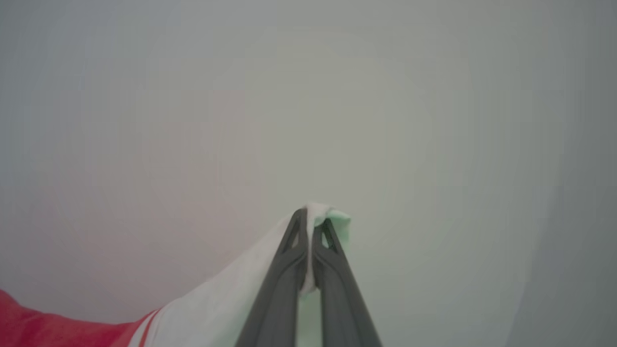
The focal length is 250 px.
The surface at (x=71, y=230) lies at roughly 0.28 meters from the camera.
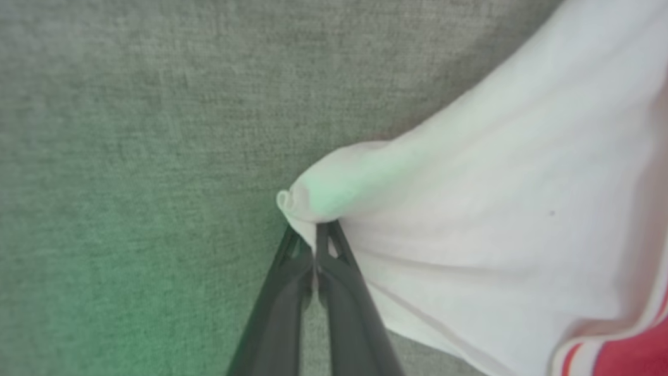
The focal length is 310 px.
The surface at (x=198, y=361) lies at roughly 0.09 meters from the camera.
